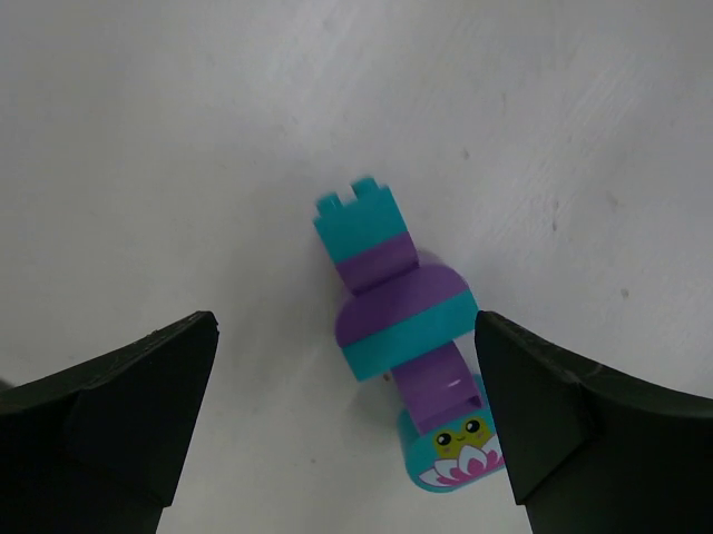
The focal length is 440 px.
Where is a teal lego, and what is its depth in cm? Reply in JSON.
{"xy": [352, 227], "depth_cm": 16.8}
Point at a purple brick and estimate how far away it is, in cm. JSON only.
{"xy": [437, 386], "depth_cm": 19.5}
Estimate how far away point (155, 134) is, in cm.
20.7
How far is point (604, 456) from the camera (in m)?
0.07
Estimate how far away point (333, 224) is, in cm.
16.8
